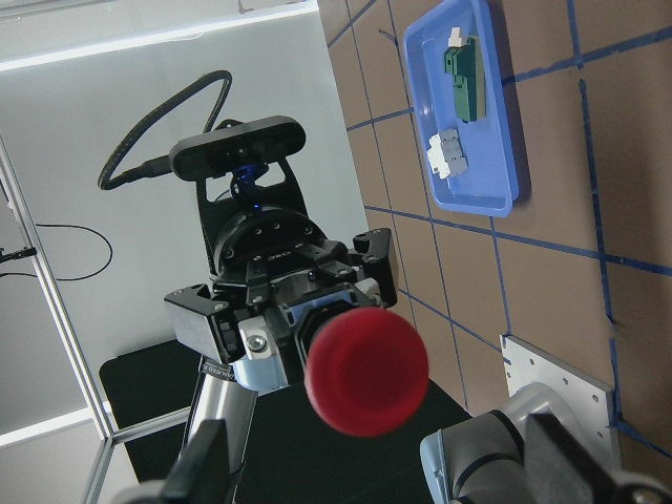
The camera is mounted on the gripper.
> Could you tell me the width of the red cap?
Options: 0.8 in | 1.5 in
1.5 in
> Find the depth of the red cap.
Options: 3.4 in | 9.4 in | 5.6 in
5.6 in
